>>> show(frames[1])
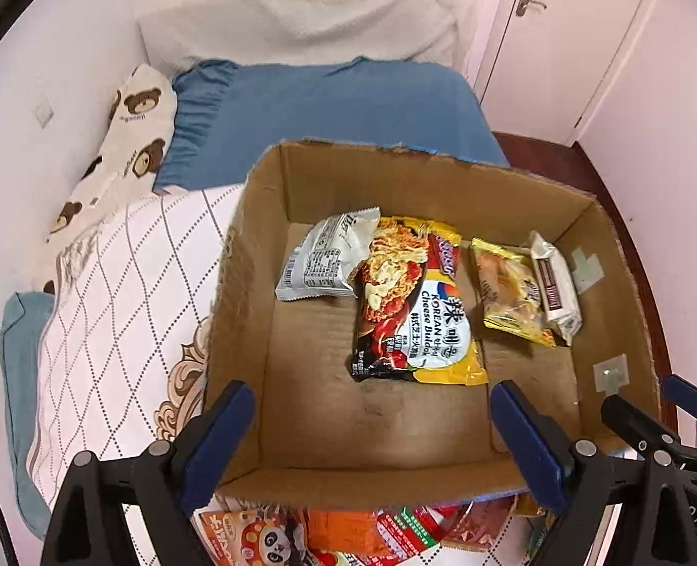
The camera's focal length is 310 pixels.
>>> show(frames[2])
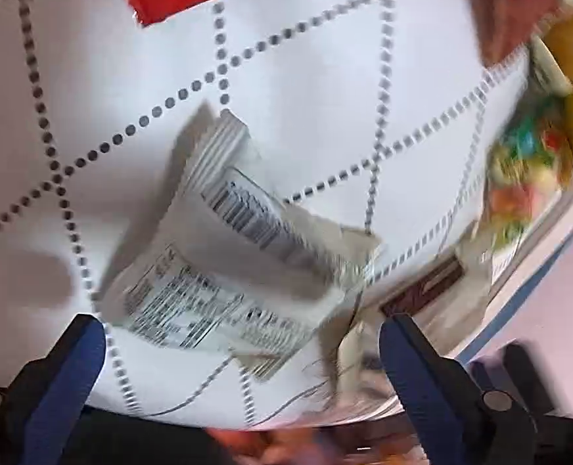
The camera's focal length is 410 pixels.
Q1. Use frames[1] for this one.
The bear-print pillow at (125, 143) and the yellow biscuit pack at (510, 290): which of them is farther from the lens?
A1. The bear-print pillow

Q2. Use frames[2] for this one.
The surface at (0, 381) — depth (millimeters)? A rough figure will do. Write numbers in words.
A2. One hundred fifteen millimetres

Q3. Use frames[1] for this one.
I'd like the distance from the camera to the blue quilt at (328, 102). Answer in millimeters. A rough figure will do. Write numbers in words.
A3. Nine hundred seventy-three millimetres

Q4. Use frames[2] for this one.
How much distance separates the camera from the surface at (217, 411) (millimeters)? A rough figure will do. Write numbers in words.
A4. One hundred eighty-five millimetres

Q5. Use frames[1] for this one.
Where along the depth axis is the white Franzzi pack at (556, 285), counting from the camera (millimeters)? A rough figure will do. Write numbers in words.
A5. Two hundred sixty-three millimetres

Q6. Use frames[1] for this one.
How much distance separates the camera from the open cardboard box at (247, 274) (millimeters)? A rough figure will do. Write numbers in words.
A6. Two hundred nineteen millimetres

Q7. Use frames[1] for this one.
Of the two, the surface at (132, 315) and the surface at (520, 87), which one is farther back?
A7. The surface at (520, 87)

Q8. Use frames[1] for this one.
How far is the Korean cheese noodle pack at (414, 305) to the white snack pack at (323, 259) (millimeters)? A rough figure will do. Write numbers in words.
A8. Eighty-three millimetres

